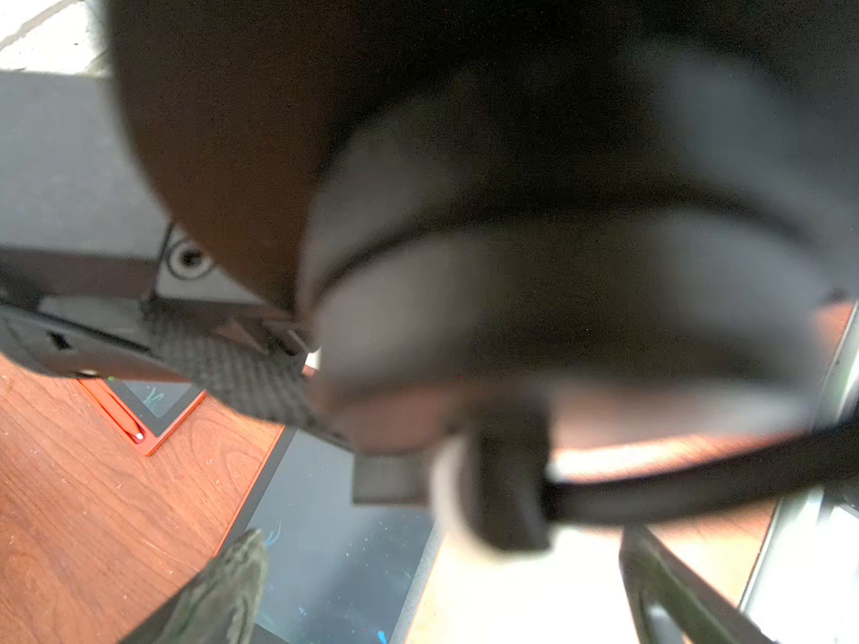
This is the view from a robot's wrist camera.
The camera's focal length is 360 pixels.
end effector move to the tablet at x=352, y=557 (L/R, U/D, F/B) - Left 6.4cm; down 15.2cm; forward 9.2cm.
